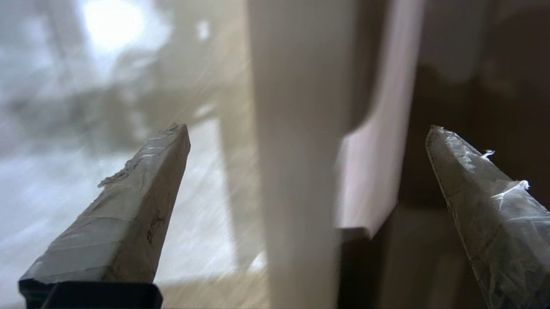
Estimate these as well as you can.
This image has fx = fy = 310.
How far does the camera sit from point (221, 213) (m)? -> 0.284 m
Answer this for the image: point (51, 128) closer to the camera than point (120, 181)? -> no
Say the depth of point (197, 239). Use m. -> 0.292 m
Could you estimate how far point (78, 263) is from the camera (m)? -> 0.065 m
